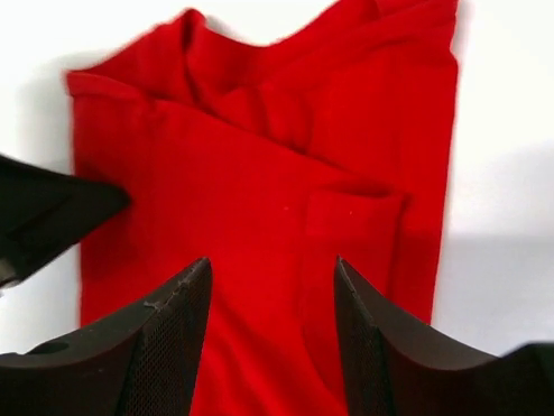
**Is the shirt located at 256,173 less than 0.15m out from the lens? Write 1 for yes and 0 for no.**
0

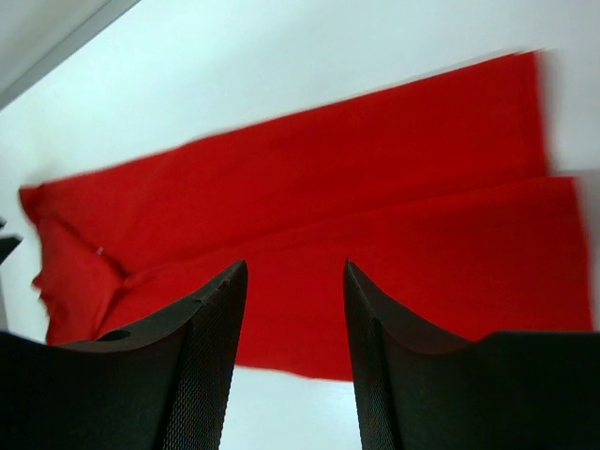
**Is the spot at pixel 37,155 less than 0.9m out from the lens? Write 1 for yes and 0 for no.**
1

